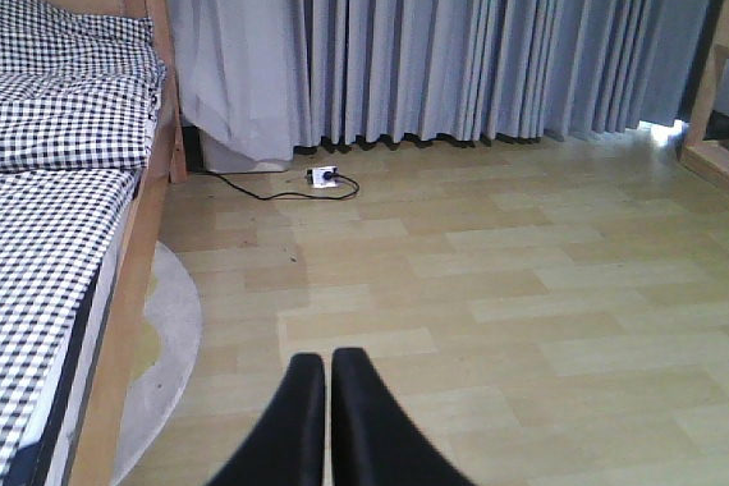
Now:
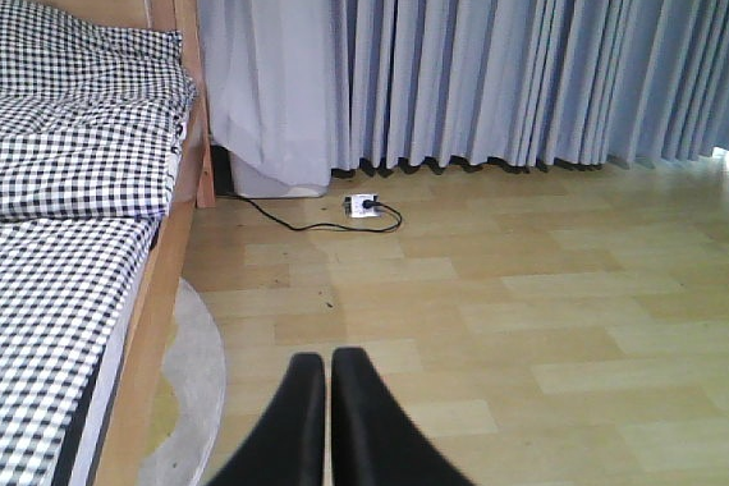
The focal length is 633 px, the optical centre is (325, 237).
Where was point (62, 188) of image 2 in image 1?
[56, 143]
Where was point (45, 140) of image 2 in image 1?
[38, 104]
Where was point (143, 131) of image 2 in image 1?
[123, 97]
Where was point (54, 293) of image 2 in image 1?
[53, 226]
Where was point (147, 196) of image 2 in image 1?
[130, 149]
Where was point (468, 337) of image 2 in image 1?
[415, 281]
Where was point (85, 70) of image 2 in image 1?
[65, 52]
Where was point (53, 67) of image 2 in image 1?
[36, 49]
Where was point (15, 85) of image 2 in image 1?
[2, 65]
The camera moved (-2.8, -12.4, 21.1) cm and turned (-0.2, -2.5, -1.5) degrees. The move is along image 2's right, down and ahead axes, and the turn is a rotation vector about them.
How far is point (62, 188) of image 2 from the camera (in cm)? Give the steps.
Match in image 1: (56, 143)
Lens distortion: small
With the camera's turn undone = (56, 143) rotated by (0.2, 2.5, 1.5) degrees = (90, 136)
Disparity in y = 136 - 188 = -52 px
Pixels from centre = 136 - 237 = -101 px
Depth = (focal length * move down - pixels from centre * move ahead) / disparity = (633 * (-12.4) - (-101) * 21.1) / (-52) = (-7849.2 - (-2131.1)) / (-52) = -5718.1 / (-52) = 110.0 cm
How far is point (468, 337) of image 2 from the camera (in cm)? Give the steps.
Match in image 1: (415, 281)
Lens distortion: small
With the camera's turn undone = (415, 281) rotated by (0.2, 2.5, 1.5) degrees = (442, 282)
Disparity in y = 282 - 337 = -55 px
Pixels from centre = 282 - 237 = 45 px
Depth = (focal length * move down - pixels from centre * move ahead) / disparity = (633 * (-12.4) - 45 * 21.1) / (-55) = (-7849.2 - 949.5) / (-55) = -8798.7 / (-55) = 160.0 cm
